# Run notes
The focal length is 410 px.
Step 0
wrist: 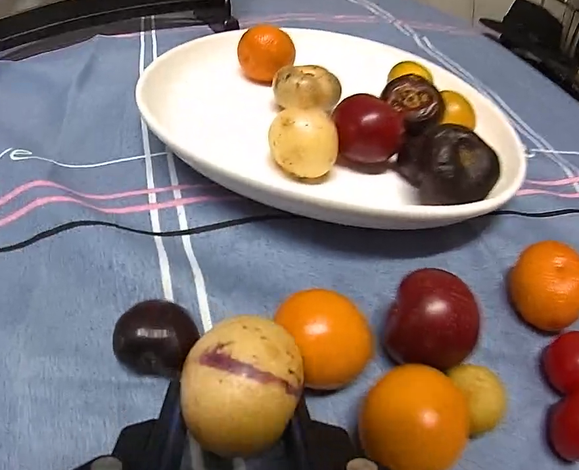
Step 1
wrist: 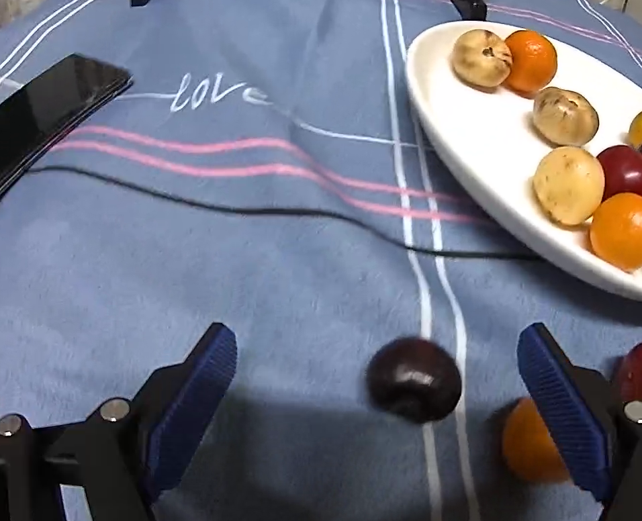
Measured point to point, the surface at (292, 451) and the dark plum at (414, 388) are 4.5 cm apart.
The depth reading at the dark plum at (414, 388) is 12.2 cm.
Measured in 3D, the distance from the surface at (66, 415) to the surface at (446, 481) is 13.4 cm.
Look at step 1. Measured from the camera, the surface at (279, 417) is 13.2 cm away.
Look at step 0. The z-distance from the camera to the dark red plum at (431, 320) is 13.2 cm.
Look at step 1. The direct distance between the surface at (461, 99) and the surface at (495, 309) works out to 14.4 cm.
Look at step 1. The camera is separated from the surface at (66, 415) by 12.1 cm.
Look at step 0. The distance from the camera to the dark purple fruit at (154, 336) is 12.8 cm.
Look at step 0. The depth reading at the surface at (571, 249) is 16.8 cm.
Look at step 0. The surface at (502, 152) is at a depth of 24.4 cm.
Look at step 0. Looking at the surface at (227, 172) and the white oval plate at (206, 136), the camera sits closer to the surface at (227, 172).
